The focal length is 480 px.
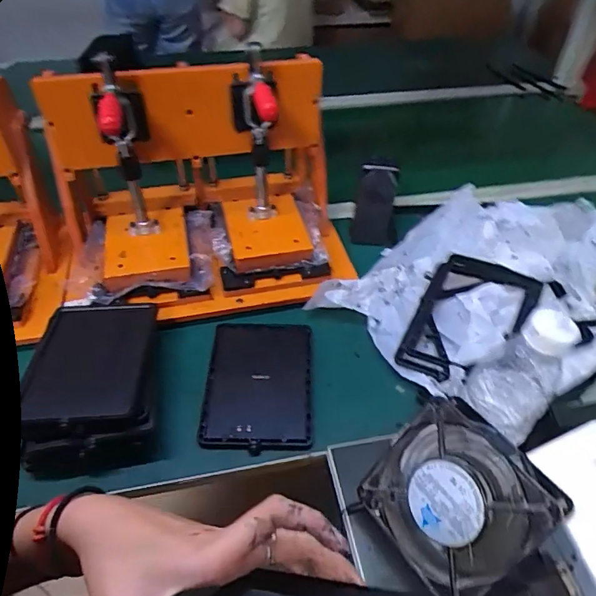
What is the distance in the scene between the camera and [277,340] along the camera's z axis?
57.9 centimetres

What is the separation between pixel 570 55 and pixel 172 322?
1140 millimetres

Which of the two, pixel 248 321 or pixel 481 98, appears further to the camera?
pixel 481 98

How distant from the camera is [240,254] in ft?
2.036

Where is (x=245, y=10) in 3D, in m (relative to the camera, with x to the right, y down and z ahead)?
(-0.203, -1.105, 1.846)

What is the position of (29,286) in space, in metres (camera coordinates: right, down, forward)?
(-0.330, -0.014, 0.589)

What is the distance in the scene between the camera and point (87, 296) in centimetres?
57.7

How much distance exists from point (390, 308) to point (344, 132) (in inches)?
36.91

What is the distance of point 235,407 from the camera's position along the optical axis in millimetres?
514

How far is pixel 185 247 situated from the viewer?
2.044ft

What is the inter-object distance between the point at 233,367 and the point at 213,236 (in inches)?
7.98

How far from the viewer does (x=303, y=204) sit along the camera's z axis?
27.62 inches

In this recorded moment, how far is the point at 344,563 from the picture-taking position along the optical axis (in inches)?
11.29

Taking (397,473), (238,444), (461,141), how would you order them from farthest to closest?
(461,141) > (238,444) > (397,473)

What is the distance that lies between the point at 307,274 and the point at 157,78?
0.294 metres

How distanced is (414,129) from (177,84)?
3.112ft

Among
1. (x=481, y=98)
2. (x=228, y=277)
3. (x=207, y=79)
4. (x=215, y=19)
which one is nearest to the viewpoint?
(x=207, y=79)

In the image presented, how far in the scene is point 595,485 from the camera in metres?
0.346

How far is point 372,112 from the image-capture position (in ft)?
4.260

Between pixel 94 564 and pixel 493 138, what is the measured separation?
4.548 feet

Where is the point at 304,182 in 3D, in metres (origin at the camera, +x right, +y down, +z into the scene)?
(0.010, -0.176, 0.729)

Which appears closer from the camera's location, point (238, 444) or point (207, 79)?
point (238, 444)
